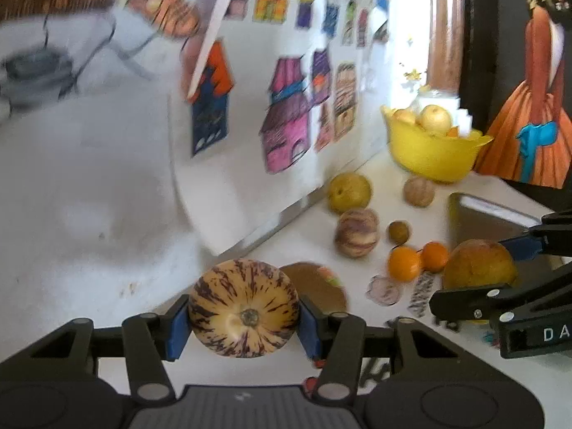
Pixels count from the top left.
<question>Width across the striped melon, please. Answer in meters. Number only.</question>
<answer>0.048</answer>
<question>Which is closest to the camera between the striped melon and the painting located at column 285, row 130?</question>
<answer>striped melon</answer>
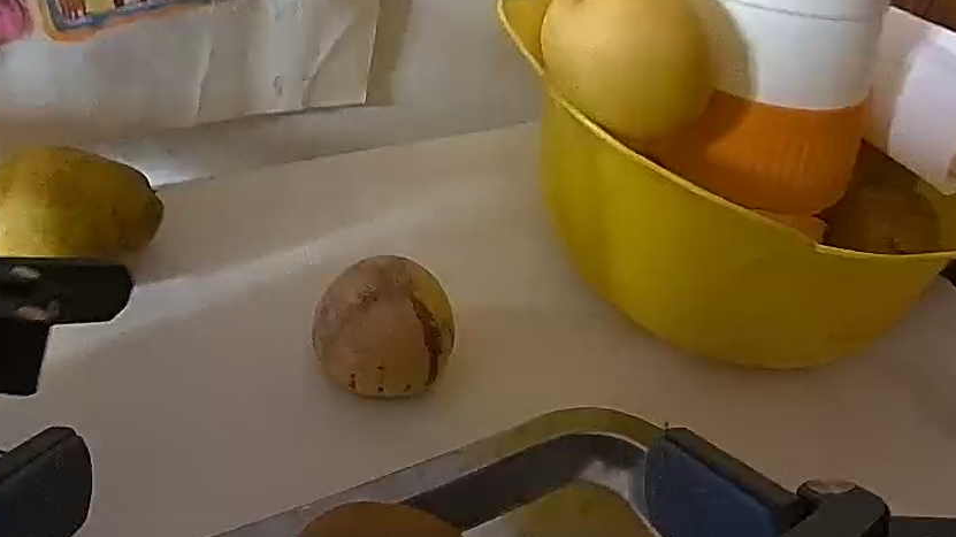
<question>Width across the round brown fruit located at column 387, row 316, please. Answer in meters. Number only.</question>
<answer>0.047</answer>
